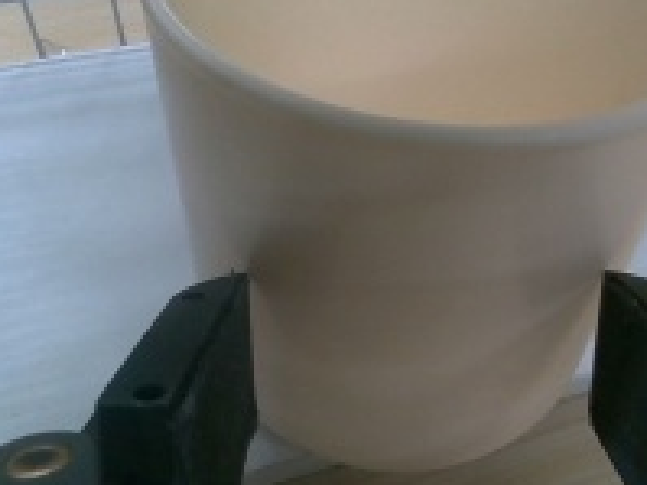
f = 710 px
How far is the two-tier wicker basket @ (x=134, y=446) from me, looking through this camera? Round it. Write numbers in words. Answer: two-tier wicker basket not found
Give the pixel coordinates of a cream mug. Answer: (x=434, y=219)
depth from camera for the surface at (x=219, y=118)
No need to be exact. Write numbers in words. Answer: eighty-two millimetres
